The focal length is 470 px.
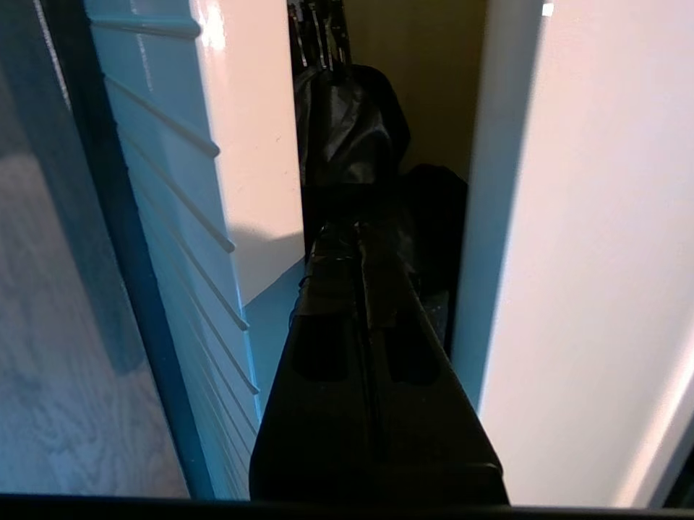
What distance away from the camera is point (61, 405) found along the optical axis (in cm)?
53.3

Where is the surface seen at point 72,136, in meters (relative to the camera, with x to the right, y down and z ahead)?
(-0.264, -0.120, 0.424)

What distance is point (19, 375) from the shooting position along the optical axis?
48.9 centimetres

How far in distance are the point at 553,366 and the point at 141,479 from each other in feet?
2.126

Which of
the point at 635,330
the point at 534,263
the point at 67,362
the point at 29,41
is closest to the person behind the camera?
the point at 534,263

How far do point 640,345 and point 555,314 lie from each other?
0.098 metres

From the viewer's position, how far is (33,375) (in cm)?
49.8

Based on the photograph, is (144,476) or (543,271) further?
(144,476)

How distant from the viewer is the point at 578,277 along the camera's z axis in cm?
18.9

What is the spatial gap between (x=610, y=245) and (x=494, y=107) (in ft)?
0.301

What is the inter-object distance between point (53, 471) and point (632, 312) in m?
0.663

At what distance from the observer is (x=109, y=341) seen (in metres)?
0.533

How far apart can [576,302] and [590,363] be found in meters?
0.054

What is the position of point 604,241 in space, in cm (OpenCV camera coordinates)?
(9.8, -0.7, 18.7)

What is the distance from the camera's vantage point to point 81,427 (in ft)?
1.838

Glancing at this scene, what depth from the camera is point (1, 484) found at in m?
0.531

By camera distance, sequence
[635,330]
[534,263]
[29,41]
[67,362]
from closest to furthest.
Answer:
[534,263], [635,330], [29,41], [67,362]

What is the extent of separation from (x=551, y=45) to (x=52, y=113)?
439mm

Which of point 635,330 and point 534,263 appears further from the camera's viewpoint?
point 635,330

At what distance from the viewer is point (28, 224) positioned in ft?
1.422

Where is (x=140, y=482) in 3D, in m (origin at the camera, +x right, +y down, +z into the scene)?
(-0.303, 0.327, 0.652)

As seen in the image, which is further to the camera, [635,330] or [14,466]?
[14,466]

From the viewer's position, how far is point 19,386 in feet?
1.622
